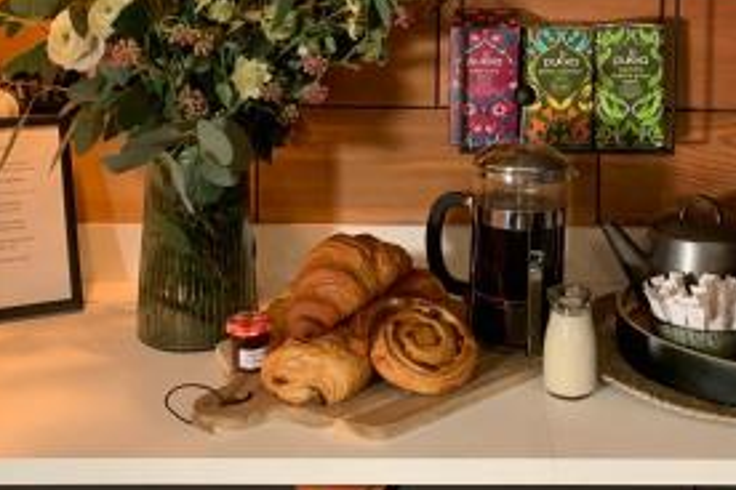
range the flower bouquet at (206, 25) to the tea box at (484, 78) = 37 centimeters.
max dimension of the tea box at (484, 78) = 16 centimeters.
longest extent of the green ceramic vase at (193, 264) = 19 centimeters.
range to the flower bouquet at (206, 25) = 152 centimeters.
the tea box at (484, 78) est. width = 8 centimeters.
estimated width of the green ceramic vase at (193, 264) = 12 centimeters.
